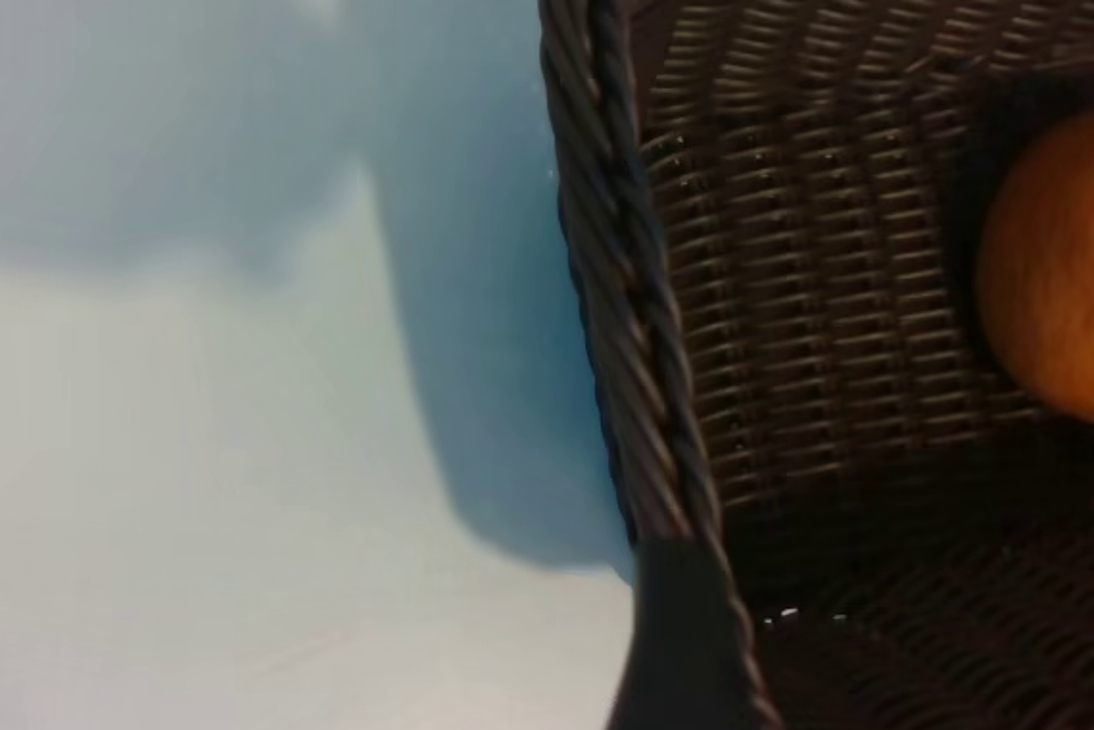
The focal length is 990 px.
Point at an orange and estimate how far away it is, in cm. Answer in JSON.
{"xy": [1041, 271], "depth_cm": 21.2}
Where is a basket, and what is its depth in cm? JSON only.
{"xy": [605, 258], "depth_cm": 15.4}
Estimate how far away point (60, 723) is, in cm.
19.3
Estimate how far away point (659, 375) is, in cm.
15.3
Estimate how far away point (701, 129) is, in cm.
22.2
